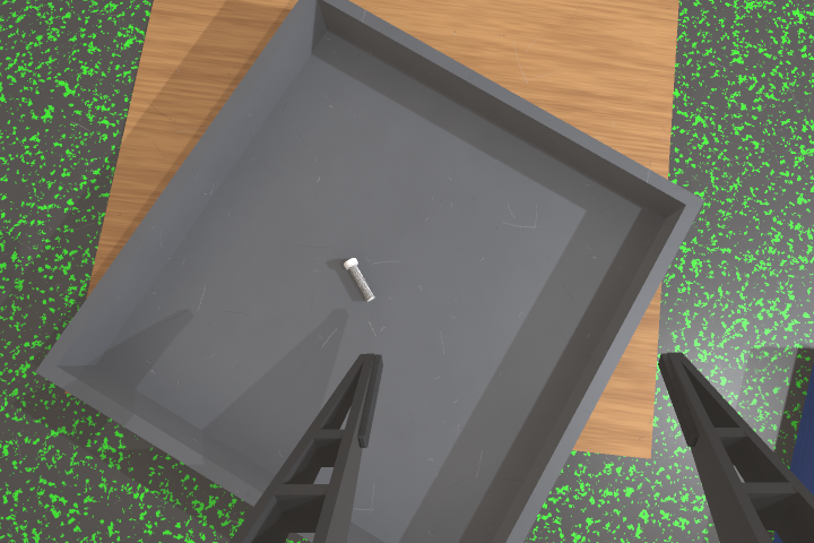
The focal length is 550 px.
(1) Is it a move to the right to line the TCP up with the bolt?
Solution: no
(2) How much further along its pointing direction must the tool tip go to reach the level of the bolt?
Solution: The bolt: 155mm.
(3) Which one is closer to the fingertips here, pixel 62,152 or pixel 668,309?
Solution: Pretty sure it's pixel 668,309.
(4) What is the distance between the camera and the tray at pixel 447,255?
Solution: Looks like 324mm.
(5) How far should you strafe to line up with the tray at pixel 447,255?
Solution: Approximately 29mm to the left.
